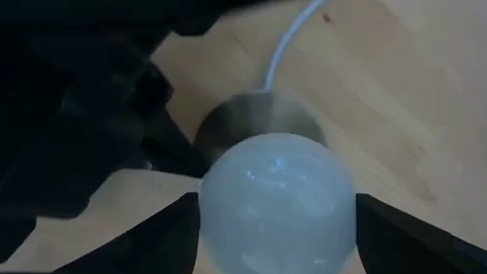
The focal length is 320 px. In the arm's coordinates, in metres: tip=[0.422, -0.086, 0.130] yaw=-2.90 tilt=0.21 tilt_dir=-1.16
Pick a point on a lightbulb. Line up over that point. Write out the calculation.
Lightbulb: pixel (277, 213)
Going straight down, the gripper lands at: (276, 200)
Error right in the picture ≈ 0.000 m
Error up in the picture ≈ -0.002 m
Picture right, in the arm's axes = (cos(yaw), sin(yaw)) = (cos(-2.90), sin(-2.90)) = (-0.971, -0.239)
Picture up, in the arm's axes = (-sin(yaw), cos(yaw)) = (0.239, -0.971)
Move = error right * picture right + error up * picture up = 0.000 * (-0.971, -0.239) + (-0.002) * (0.239, -0.971) = (0.000, 0.002) m
New position = tip + move = (0.422, -0.086) + (0.000, 0.002) = (0.422, -0.084) m
Length of the move = sqrt(0.000^2 + 0.002^2) = 0.002 m
Lined up before the move (within 0.02 m)? 0.002 < 0.02, so yes
